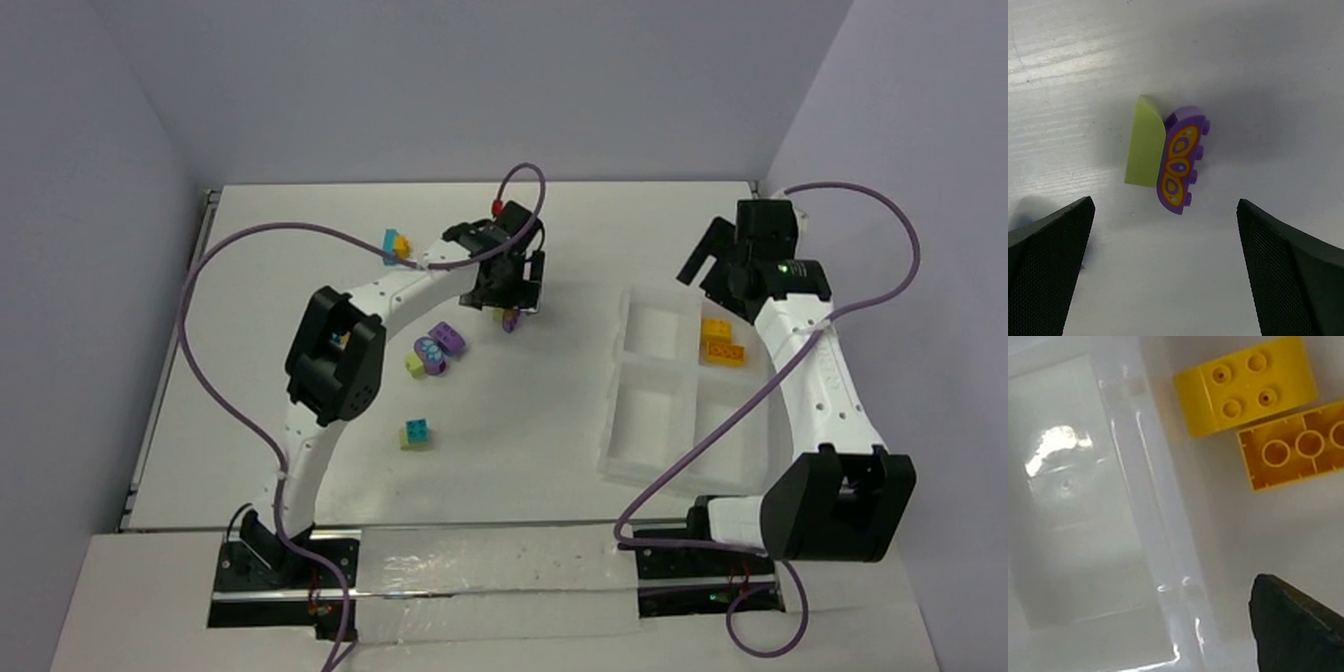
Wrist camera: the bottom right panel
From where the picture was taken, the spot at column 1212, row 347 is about 308 mm away.
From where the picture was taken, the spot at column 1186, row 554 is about 249 mm away.
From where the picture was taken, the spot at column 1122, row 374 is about 242 mm away.
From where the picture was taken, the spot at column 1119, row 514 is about 328 mm away.
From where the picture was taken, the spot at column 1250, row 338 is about 305 mm away.
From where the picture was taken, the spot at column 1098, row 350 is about 245 mm away.
